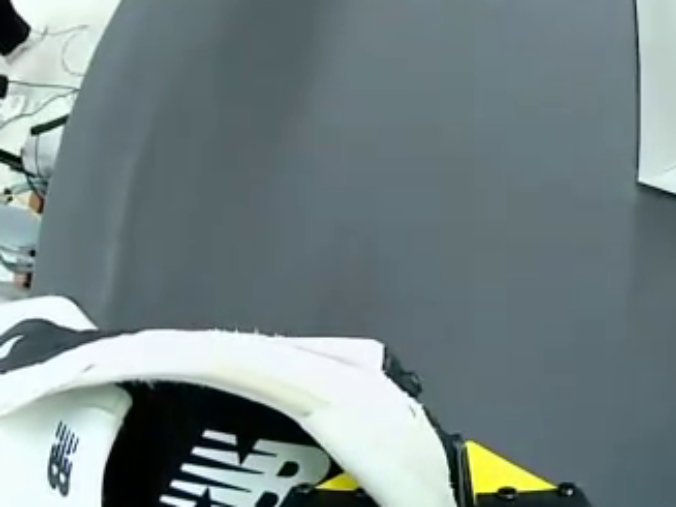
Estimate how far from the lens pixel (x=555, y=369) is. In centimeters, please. approx. 37.0 centimeters
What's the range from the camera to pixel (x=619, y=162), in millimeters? approx. 382 millimeters
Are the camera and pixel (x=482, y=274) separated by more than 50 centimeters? no
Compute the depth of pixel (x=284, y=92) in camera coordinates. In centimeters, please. approx. 43.0 centimeters
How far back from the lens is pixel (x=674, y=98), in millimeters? approx. 310 millimeters
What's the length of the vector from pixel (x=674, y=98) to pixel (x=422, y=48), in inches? approx. 10.4 inches
